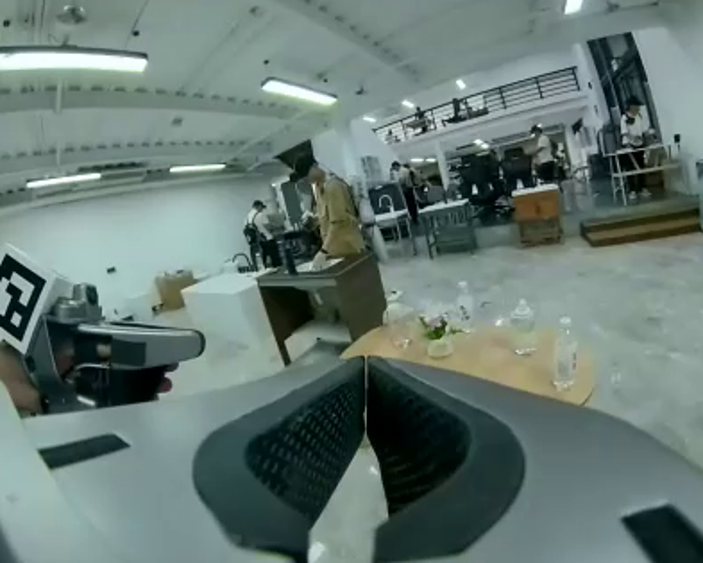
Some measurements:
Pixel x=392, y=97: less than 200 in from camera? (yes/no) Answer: Yes
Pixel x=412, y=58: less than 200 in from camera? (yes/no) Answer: Yes
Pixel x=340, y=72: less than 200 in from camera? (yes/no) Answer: Yes
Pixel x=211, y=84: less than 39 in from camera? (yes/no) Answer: No
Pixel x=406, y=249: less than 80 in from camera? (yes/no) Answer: No
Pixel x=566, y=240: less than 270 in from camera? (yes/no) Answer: Yes
